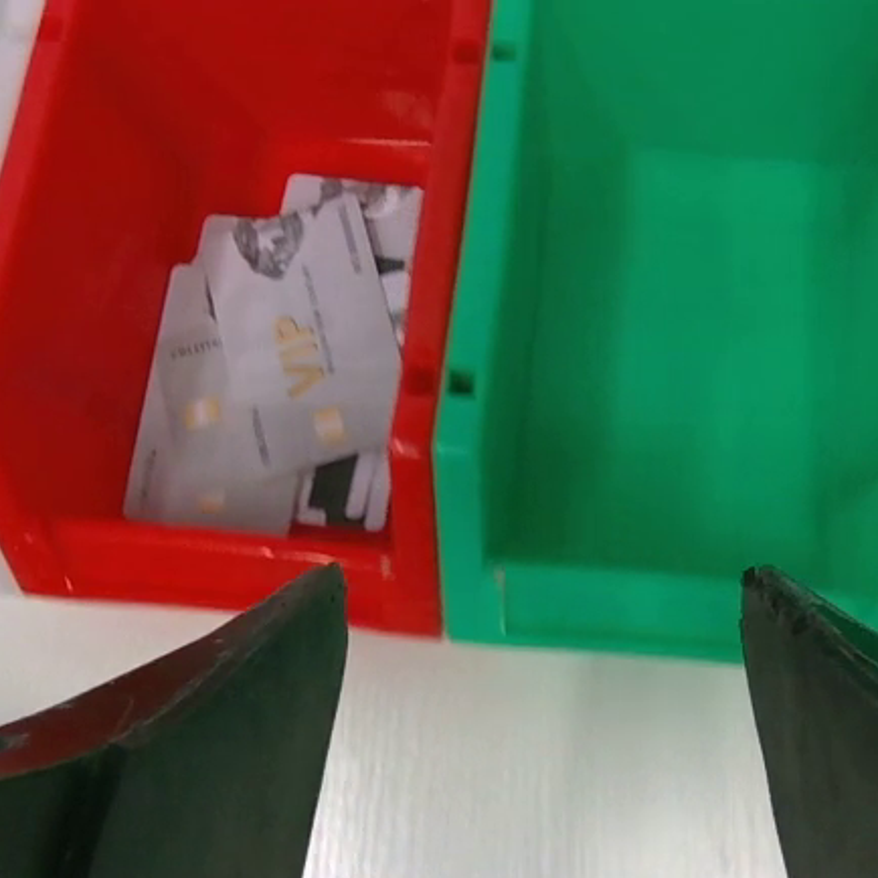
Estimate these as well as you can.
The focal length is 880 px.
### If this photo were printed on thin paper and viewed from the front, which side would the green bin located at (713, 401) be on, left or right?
Right.

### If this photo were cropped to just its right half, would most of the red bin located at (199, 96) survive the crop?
No.

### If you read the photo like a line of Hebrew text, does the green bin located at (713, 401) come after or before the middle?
Before.

